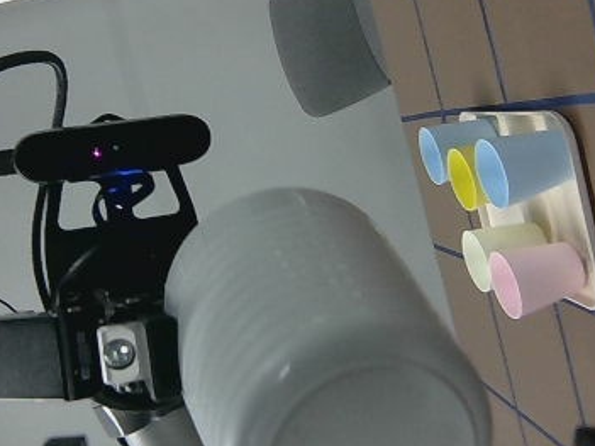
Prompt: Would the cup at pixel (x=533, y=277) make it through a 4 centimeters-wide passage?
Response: Nope.

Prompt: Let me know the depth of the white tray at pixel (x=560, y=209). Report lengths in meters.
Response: It's about 0.876 meters away.

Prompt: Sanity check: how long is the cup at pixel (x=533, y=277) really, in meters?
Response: 0.100 meters.

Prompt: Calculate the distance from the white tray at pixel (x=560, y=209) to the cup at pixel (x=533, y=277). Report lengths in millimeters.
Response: Estimated: 88 millimeters.

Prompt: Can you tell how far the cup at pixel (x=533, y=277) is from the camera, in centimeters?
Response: Its depth is about 84.3 centimeters.

